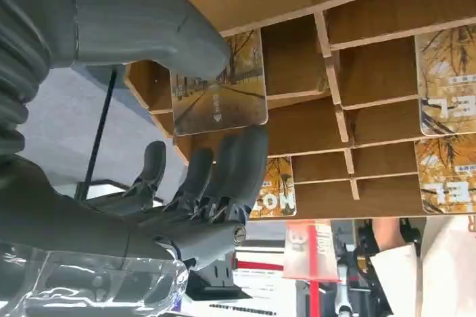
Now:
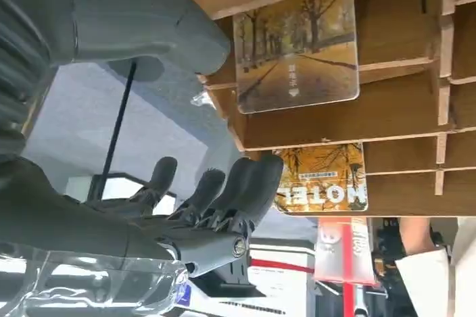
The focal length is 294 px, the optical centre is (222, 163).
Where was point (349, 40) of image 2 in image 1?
[258, 75]
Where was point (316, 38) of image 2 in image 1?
[233, 72]
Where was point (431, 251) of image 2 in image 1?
[400, 246]
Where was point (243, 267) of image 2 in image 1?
[228, 269]
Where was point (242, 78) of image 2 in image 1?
[176, 105]
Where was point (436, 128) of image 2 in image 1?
[341, 145]
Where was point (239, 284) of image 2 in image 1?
[224, 286]
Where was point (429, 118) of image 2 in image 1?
[333, 137]
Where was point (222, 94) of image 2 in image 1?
[163, 118]
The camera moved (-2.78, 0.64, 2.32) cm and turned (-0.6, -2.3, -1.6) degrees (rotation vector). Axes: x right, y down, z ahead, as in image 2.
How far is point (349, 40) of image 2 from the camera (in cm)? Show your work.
Match in image 1: (258, 75)
Lens distortion: small
Corrected for the turn = (258, 75) rotated by (0.6, 2.3, 1.6) degrees = (273, 72)
Disparity in x = 273 - 349 = -76 px
Pixels from centre = 273 - 222 = 51 px
Depth = (focal length * move right - pixels from centre * move ahead) / disparity = (294 * (-2.78) - 51 * 2.32) / (-76) = (-817.32 - 118.32) / (-76) = -935.64 / (-76) = 12.3 cm
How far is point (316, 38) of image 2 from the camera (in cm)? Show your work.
Match in image 1: (233, 72)
Lens distortion: small
Corrected for the turn = (233, 72) rotated by (0.6, 2.3, 1.6) degrees = (247, 69)
Disparity in x = 247 - 316 = -69 px
Pixels from centre = 247 - 222 = 25 px
Depth = (focal length * move right - pixels from centre * move ahead) / disparity = (294 * (-2.78) - 25 * 2.32) / (-69) = (-817.32 - 58) / (-69) = -875.32 / (-69) = 12.7 cm
